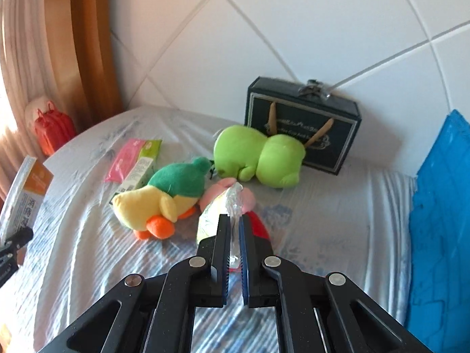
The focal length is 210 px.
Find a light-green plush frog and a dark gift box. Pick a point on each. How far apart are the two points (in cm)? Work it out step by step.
Light-green plush frog: at (258, 156), depth ≈ 45.0 cm
Dark gift box: at (302, 127), depth ≈ 47.7 cm
Gap across the image ≈ 13.1 cm
Depth gap = 47.7 - 45.0 = 2.7 cm
Distance = sqrt(gap across the image^2 + depth gap^2) = sqrt(13.1^2 + 2.7^2) = 13.4 cm
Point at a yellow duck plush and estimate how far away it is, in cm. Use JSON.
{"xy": [157, 198], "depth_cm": 31.6}
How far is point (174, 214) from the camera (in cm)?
31.8
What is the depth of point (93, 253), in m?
0.319
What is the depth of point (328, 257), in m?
0.341
